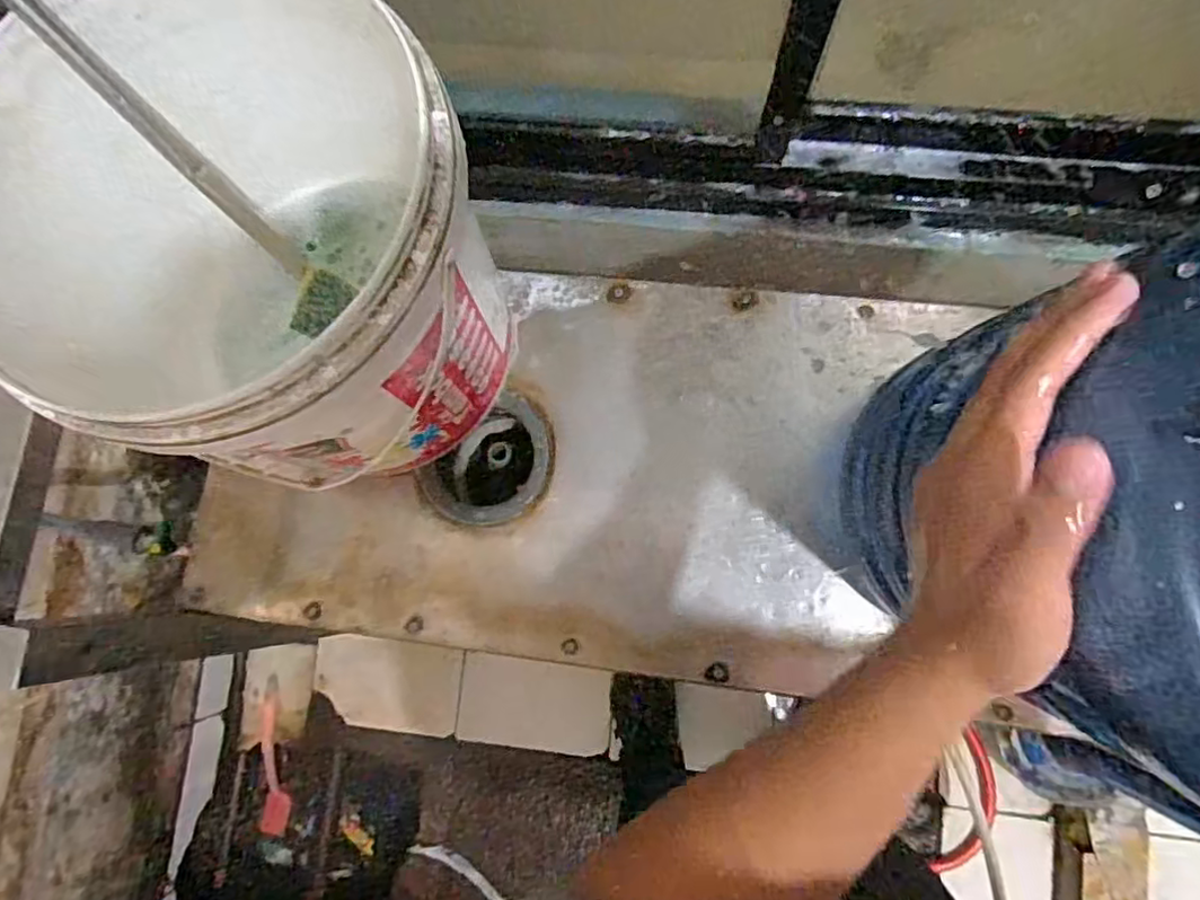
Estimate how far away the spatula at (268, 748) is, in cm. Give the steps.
Edges: (274, 678), (276, 838)
Actual size: about 32.1 cm
Size in pixels = sqrt((276 - 274)^2 + (838 - 678)^2) = 160 px
Focal length: about 700 px
Depth = focal length * actual size / size in pixels = 700 * 32.1 / 160 = 140.4 cm
